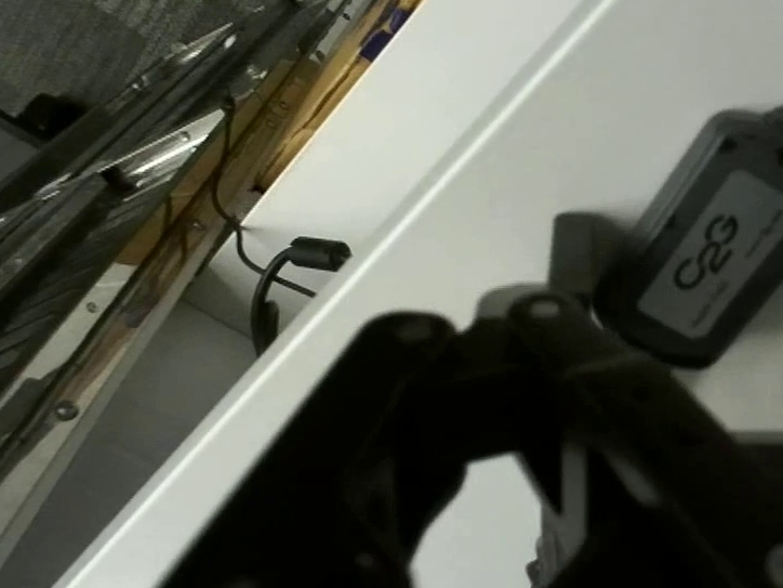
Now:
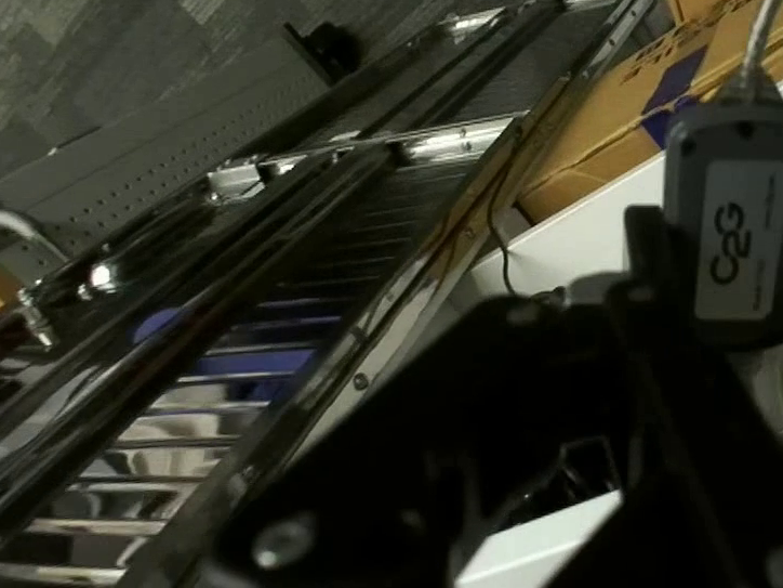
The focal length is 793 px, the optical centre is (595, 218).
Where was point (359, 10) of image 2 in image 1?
[76, 72]
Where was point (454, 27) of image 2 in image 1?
[186, 58]
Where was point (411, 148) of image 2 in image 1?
[132, 172]
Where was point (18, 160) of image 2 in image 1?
out of view
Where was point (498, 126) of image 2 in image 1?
[219, 114]
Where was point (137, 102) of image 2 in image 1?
out of view
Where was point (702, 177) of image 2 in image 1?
moved
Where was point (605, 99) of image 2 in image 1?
[337, 60]
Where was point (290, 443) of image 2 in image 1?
out of view
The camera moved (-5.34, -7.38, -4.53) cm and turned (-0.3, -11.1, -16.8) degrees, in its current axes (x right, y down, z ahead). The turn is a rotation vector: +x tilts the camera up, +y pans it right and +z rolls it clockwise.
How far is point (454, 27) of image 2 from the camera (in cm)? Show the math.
In image 1: (186, 58)
Lens distortion: small
Corrected for the turn = (186, 58) rotated by (0.3, 11.1, 16.8) degrees = (421, -18)
Parallax in y = -18 - 27 = -45 px
Pixels from centre = -18 - 218 = -236 px
Depth = (focal length * move down - pixels from centre * move ahead) / parallax = (793 * (-7.38) - (-236) * (-4.53)) / (-45) = (-5852.34 - 1069.08) / (-45) = -6921.42 / (-45) = 153.8 cm
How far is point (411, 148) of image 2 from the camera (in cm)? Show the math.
In image 1: (132, 172)
Lens distortion: small
Corrected for the turn = (132, 172) rotated by (0.3, 11.1, 16.8) degrees = (347, 72)
Parallax in y = 72 - 148 = -76 px
Pixels from centre = 72 - 218 = -146 px
Depth = (focal length * move down - pixels from centre * move ahead) / parallax = (793 * (-7.38) - (-146) * (-4.53)) / (-76) = (-5852.34 - 661.38) / (-76) = -6513.72 / (-76) = 85.7 cm
